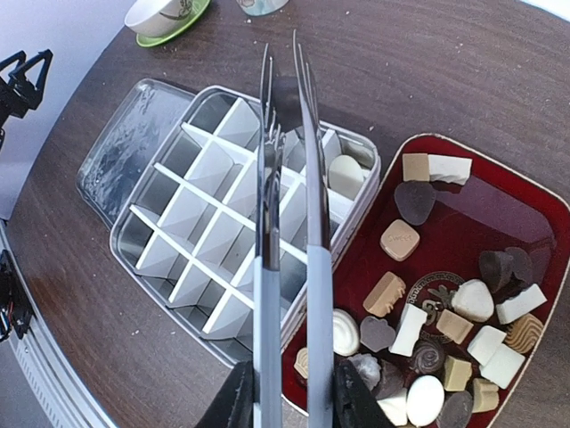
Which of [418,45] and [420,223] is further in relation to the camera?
[418,45]

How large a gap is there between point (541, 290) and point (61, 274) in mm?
547

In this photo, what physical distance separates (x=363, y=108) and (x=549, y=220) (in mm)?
198

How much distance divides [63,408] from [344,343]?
1.317ft

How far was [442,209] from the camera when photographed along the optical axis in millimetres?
220

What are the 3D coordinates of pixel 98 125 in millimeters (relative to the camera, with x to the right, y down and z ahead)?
(-306, -138, 404)

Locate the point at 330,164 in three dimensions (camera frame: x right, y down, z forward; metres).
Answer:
(0.033, -0.037, 0.235)

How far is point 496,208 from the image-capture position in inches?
8.10

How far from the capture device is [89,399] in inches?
10.56

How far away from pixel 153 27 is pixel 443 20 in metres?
0.396

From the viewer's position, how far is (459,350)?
0.184 metres

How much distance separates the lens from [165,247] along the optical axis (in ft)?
0.823

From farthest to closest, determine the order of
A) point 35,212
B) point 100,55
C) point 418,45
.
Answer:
point 100,55, point 35,212, point 418,45

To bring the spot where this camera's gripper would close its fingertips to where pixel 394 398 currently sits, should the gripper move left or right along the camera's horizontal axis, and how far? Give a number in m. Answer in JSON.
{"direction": "right", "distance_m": 0.072}

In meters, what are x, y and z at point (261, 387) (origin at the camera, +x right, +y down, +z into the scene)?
(-0.008, 0.051, 0.077)

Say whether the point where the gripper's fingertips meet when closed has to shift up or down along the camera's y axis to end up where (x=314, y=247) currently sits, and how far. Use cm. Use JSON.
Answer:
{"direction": "up", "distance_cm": 4.3}

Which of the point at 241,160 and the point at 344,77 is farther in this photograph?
the point at 344,77

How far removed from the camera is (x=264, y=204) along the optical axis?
0.102m

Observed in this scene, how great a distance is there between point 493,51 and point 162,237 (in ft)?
1.251

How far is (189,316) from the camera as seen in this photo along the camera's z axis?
22.0 cm

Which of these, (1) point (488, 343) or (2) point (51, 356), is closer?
(1) point (488, 343)

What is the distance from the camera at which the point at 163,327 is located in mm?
265

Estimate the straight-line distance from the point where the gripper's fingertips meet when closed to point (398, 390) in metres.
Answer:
0.133

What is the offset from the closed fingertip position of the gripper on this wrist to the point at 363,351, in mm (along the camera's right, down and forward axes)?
(54, 50, 113)

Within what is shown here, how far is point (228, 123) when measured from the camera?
249 mm

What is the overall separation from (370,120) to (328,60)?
0.094 m

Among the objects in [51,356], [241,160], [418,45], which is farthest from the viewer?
[51,356]
